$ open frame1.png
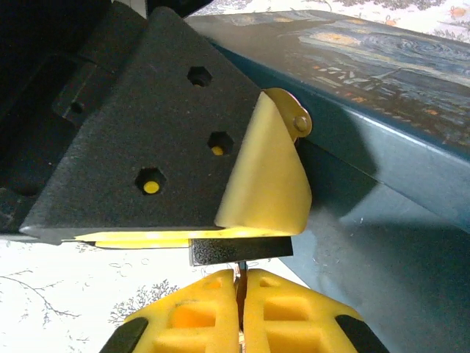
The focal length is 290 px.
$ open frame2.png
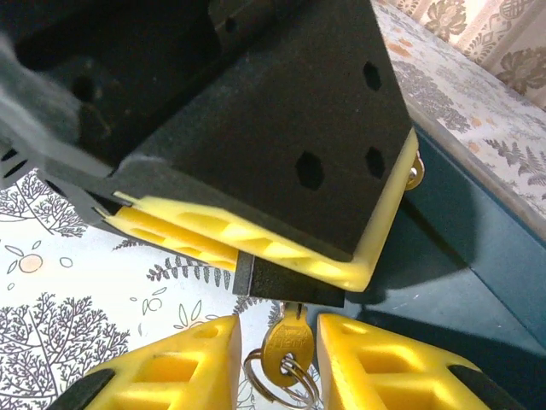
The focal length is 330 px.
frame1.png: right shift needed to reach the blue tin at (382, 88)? Yes
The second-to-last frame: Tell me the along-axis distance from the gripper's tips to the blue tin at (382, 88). 0.022 m
